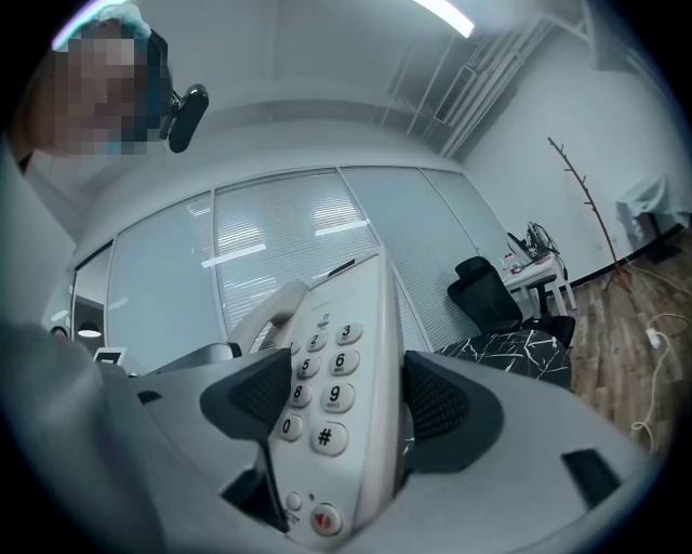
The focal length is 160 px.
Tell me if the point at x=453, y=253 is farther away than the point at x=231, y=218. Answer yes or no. Yes.
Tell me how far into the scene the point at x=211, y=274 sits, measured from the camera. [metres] 0.81
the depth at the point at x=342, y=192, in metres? 1.26
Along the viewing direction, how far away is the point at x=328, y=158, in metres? 1.35
